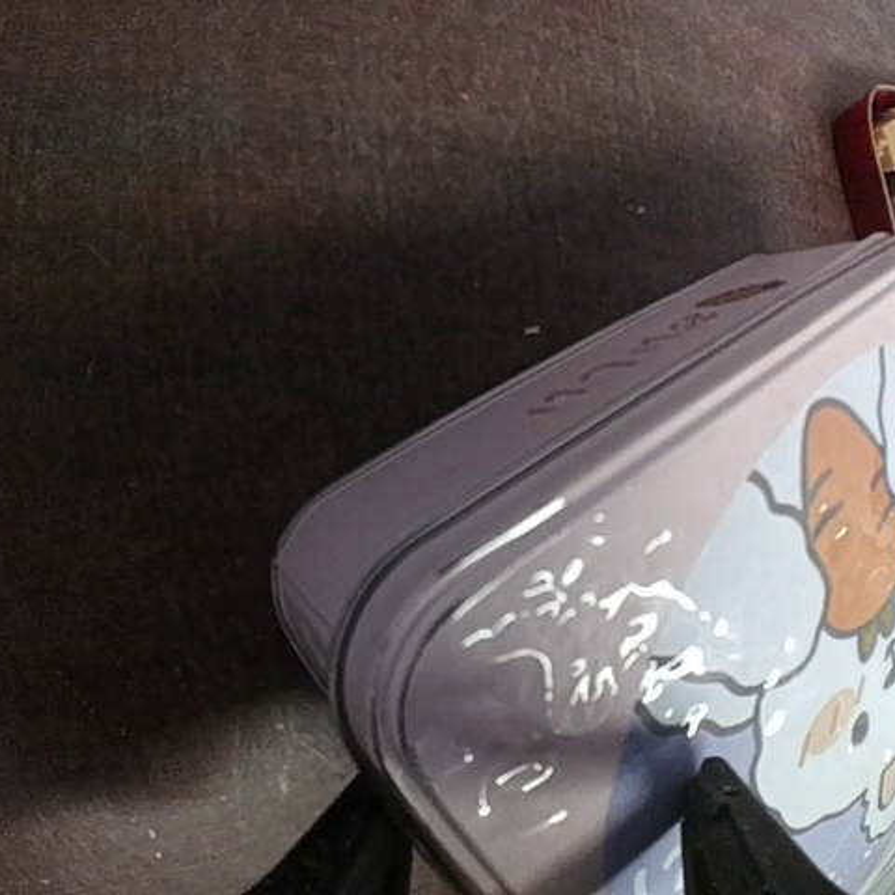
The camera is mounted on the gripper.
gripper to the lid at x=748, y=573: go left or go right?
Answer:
right
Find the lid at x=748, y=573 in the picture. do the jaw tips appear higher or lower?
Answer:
lower
